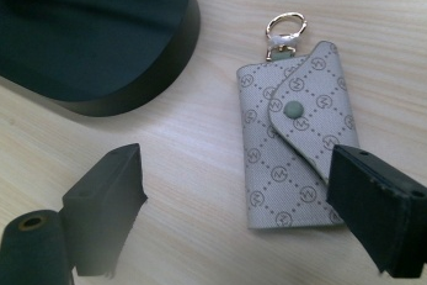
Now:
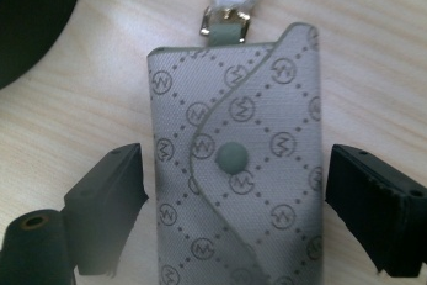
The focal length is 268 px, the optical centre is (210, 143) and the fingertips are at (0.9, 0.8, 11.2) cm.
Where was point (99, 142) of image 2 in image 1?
[203, 130]
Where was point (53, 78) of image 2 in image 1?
[176, 95]
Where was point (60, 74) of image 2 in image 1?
[180, 93]
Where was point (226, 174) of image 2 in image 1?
[290, 119]
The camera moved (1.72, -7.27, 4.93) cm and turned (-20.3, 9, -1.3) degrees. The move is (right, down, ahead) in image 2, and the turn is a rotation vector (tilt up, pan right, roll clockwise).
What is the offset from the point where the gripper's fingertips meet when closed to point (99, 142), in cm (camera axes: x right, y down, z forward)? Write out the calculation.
Same point in image 1: (203, 130)
Lens distortion: small
With the camera's turn undone = (203, 130) rotated by (20.3, -9, 1.3) degrees = (159, 27)
Parallax in y = 27 - 142 = -115 px
Pixels from centre = 27 - 143 = -116 px
Depth = (focal length · move down - pixels from centre · move ahead) / parallax = (268 · (-7.27) - (-116) · 4.93) / (-115) = (-1948.36 - (-571.88)) / (-115) = -1376.48 / (-115) = 12.0 cm
Right of the camera = (x - centre x) · depth / focal length = (99 - 210) · 12.0 / 268 = -5.0 cm
Down from the camera = (y - centre y) · depth / focal length = (142 - 143) · 12.0 / 268 = 0.0 cm
From the fingertips = (right, down, depth) - fingertips = (-5.0, 0.0, 12.0) - (0.9, 0.8, 11.2) = (-5.9, -0.8, 0.8) cm
Would the fingertips close on that exact spot? no
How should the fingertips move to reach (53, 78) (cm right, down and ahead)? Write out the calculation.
Same point in image 1: (176, 95)
Lens distortion: small
With the camera's turn undone = (176, 95) rotated by (20.3, -9, 1.3) degrees = (126, -20)
Parallax in y = -20 - 78 = -98 px
Pixels from centre = -20 - 143 = -163 px
Depth = (focal length · move down - pixels from centre · move ahead) / parallax = (268 · (-7.27) - (-163) · 4.93) / (-98) = (-1948.36 - (-803.59)) / (-98) = -1144.77 / (-98) = 11.7 cm
Right of the camera = (x - centre x) · depth / focal length = (53 - 210) · 11.7 / 268 = -6.9 cm
Down from the camera = (y - centre y) · depth / focal length = (78 - 143) · 11.7 / 268 = -2.8 cm
From the fingertips = (right, down, depth) - fingertips = (-6.9, -2.8, 11.7) - (0.9, 0.8, 11.2) = (-7.8, -3.6, 0.5) cm
Would the fingertips close on that exact spot? no
